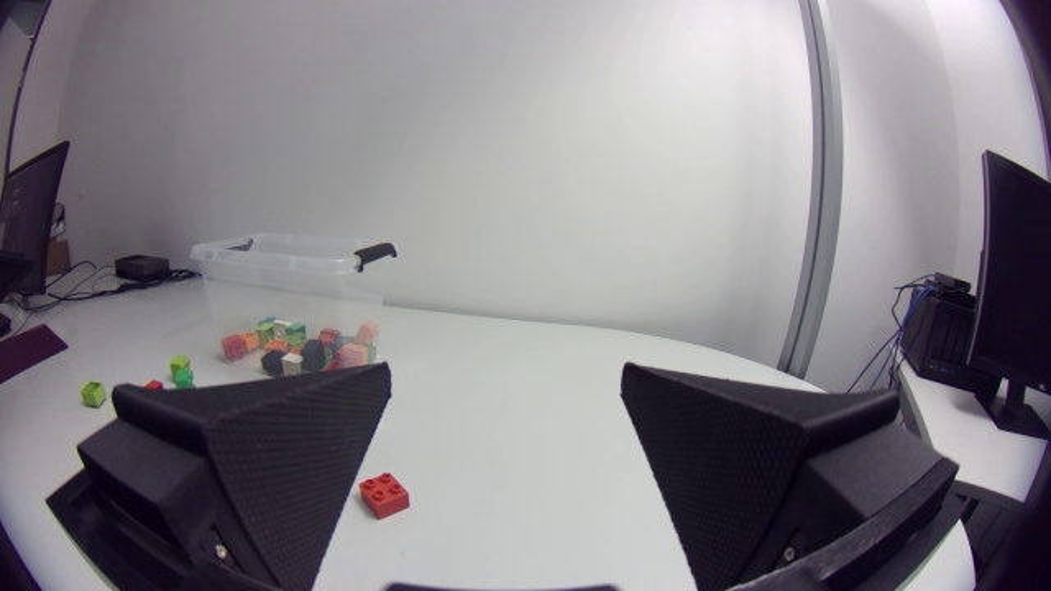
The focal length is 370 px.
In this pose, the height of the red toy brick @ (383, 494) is 0.023 metres.
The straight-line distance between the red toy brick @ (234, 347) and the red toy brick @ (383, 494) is 0.352 metres.
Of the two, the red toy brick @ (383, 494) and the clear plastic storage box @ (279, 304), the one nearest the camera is the red toy brick.
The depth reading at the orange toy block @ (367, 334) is 0.499 metres.
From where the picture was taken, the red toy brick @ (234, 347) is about 0.426 metres away.
